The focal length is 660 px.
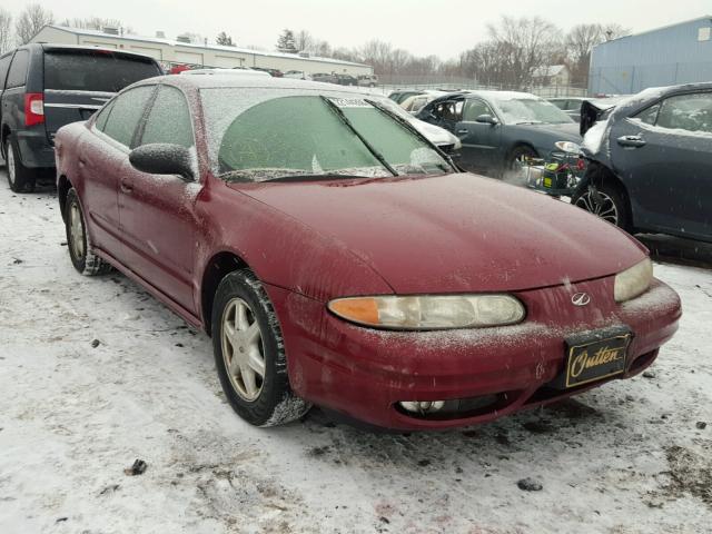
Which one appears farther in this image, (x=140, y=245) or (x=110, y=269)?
(x=110, y=269)

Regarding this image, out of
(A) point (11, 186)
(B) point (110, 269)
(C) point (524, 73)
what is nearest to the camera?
(B) point (110, 269)

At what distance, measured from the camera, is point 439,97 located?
38.9 ft

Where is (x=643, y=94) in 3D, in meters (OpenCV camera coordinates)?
(2.65, -1.59, 6.11)

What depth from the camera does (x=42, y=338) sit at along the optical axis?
3676mm

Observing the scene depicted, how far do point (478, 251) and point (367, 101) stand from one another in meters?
1.76

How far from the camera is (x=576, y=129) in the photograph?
977 centimetres

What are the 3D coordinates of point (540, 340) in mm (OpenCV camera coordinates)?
(629, 253, 2266)

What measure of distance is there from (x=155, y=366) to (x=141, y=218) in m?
0.81

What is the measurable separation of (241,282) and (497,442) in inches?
48.6

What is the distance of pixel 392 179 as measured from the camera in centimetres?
325

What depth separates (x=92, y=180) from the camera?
14.1ft

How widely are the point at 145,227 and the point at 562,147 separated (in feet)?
22.2

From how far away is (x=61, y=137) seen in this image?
5.05m

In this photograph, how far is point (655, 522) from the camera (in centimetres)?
221

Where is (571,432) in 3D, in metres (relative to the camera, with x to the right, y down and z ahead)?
(0.92, 0.70, 2.82)

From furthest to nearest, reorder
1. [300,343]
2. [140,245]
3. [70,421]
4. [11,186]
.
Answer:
[11,186] > [140,245] > [70,421] > [300,343]

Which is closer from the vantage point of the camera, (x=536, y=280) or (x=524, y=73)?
(x=536, y=280)

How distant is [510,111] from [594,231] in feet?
26.0

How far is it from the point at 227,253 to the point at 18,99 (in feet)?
20.9

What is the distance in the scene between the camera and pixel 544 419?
9.61 feet

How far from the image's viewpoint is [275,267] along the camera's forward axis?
248cm
